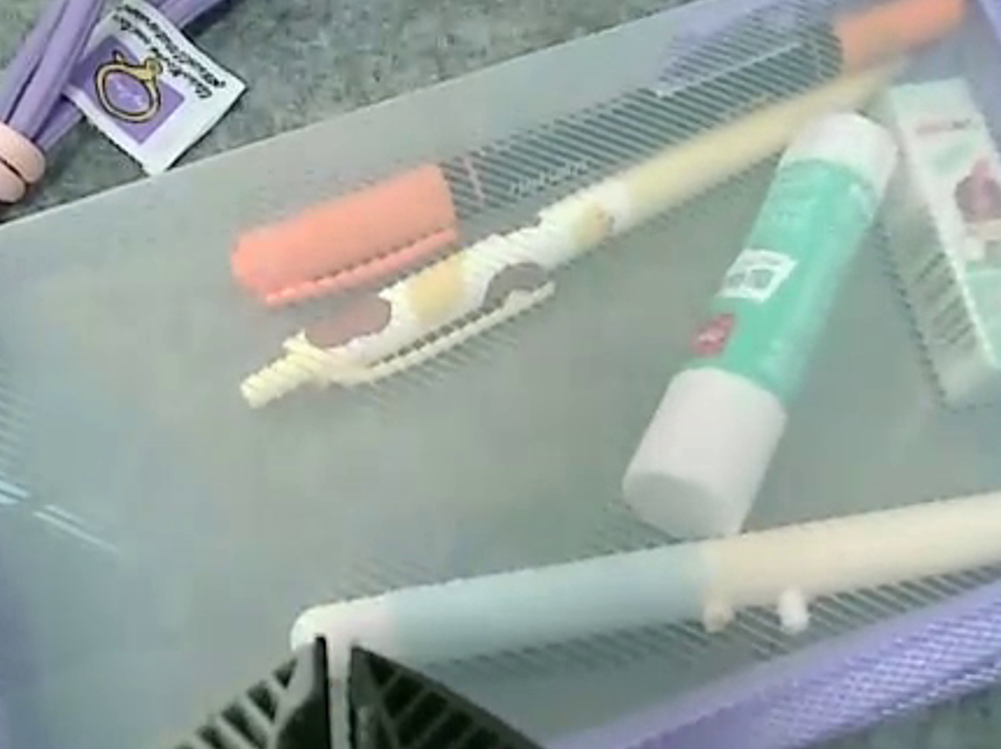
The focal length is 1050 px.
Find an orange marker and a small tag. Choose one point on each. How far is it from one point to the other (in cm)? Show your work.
Orange marker: at (350, 229), depth ~ 19.3 cm
Small tag: at (154, 103), depth ~ 21.3 cm
Offset in the image plane ~ 5.1 cm
Depth offset = 21.3 - 19.3 = 2.0 cm
Straight-line distance = sqrt(offset in the image plane**2 + depth offset**2) = sqrt(5.1**2 + 2.0**2) = 5.5 cm
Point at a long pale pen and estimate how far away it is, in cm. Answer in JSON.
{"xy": [720, 585], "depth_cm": 16.4}
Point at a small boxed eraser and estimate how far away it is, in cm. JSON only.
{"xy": [976, 259], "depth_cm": 18.5}
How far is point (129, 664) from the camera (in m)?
0.167
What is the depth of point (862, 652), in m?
0.157
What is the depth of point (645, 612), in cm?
16.4
